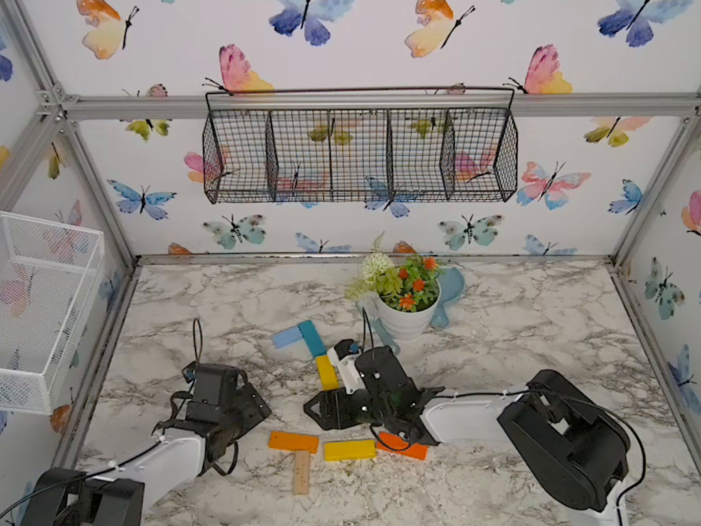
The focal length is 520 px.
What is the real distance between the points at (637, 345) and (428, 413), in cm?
61.8
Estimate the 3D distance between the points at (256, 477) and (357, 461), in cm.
17.8
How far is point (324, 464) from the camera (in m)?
0.921
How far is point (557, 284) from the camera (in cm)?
119.5
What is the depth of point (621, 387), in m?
1.021
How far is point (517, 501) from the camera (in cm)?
88.0
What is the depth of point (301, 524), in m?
0.856
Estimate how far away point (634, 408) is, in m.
0.989
